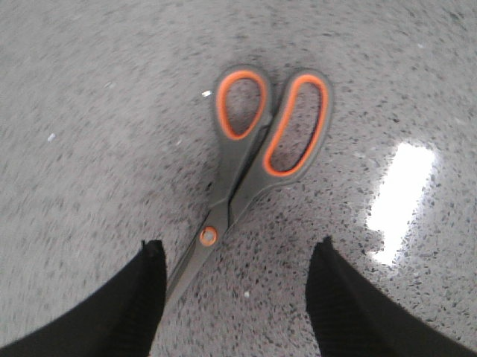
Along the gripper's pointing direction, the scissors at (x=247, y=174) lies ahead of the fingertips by 11.4 cm.
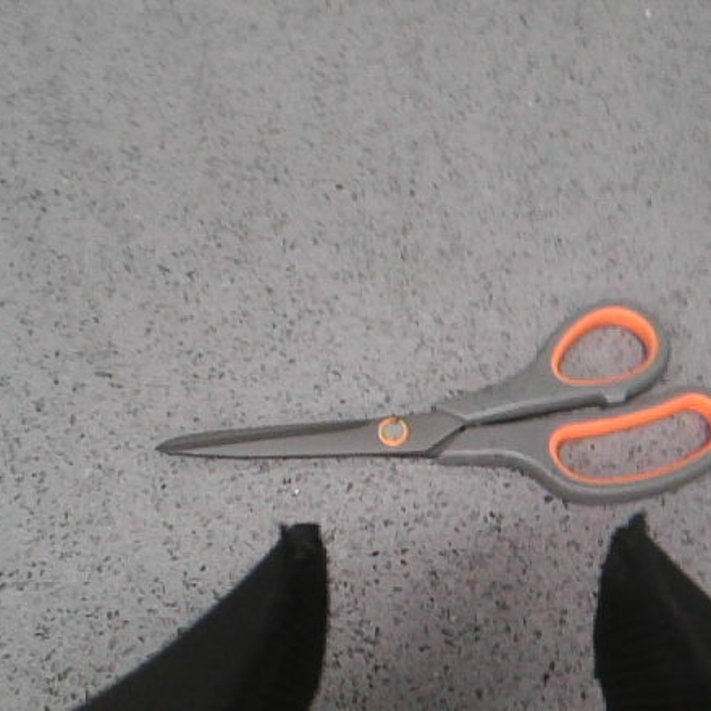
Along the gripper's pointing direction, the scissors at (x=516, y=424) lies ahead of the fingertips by 15.7 cm.
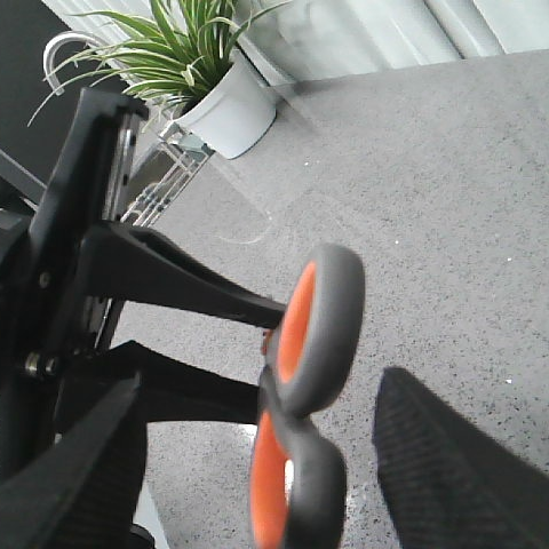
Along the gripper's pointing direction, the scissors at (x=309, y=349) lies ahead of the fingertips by 0.6 cm.
